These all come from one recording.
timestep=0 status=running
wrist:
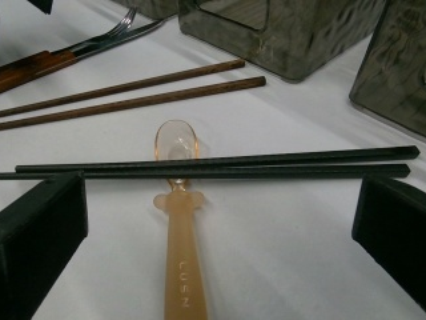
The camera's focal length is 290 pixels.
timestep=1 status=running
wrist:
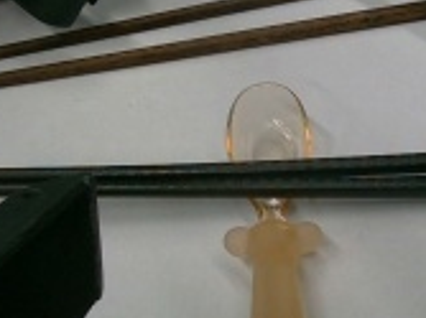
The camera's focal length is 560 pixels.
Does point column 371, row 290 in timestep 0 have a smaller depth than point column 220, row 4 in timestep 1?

Yes

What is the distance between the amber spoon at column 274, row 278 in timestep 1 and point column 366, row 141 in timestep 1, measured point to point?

6.2 centimetres

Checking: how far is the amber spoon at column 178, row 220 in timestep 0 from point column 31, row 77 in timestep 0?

21.3 centimetres

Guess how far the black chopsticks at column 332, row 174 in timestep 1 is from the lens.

16.3 centimetres

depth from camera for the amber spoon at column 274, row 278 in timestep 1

14.5 centimetres

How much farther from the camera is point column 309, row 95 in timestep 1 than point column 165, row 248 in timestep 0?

5.4 centimetres

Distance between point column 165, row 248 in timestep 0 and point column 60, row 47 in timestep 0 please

26.3 centimetres

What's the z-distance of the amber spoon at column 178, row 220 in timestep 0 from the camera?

14.6 centimetres

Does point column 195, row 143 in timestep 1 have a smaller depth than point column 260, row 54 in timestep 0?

Yes

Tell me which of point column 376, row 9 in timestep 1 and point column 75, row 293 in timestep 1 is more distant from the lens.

Point column 376, row 9 in timestep 1

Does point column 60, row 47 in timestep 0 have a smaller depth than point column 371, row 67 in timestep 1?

No

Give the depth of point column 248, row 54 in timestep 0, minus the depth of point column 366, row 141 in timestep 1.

6.5 centimetres

